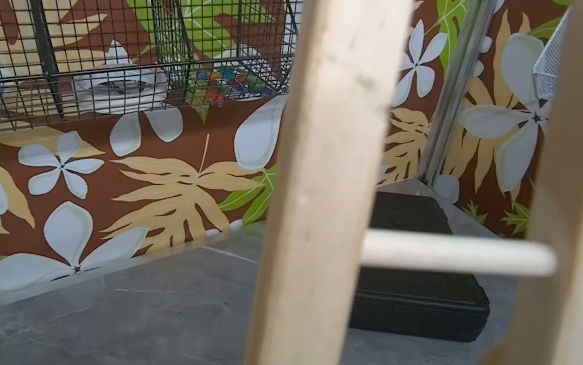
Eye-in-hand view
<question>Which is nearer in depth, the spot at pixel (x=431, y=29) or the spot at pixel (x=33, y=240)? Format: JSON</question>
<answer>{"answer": "spot at pixel (x=33, y=240)"}</answer>
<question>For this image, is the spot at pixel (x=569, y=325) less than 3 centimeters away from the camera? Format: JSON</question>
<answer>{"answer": false}</answer>
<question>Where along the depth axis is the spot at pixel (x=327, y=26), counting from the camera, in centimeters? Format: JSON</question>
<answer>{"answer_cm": 5.2}</answer>
